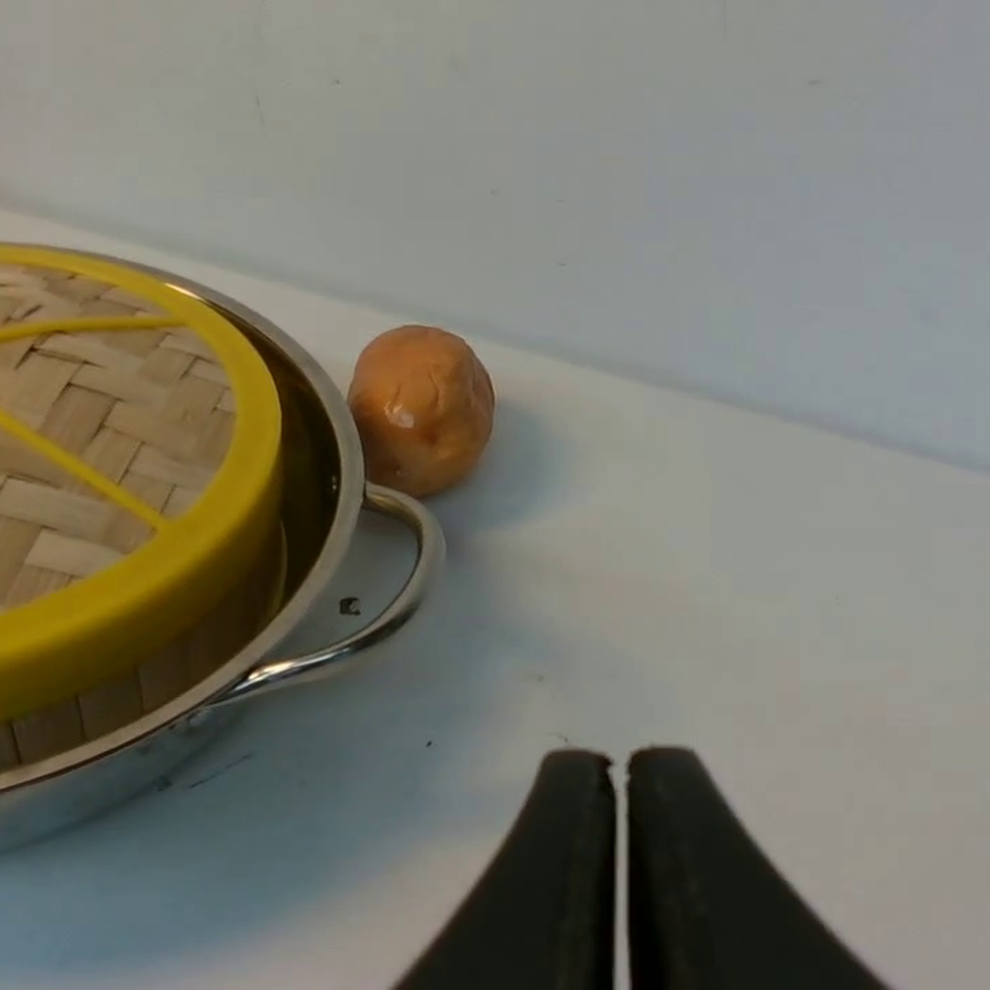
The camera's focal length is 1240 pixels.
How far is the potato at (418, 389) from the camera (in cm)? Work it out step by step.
Actual size: about 7.2 cm
Edges: (403, 326), (444, 488)
Apparent size = sqrt((444 - 403)^2 + (488 - 326)^2) = 167 px
Depth = focal length * actual size / apparent size = 1240 * 7.2 / 167 = 53.5 cm
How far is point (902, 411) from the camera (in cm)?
60.6
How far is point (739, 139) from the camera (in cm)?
54.3
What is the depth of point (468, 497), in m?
0.541
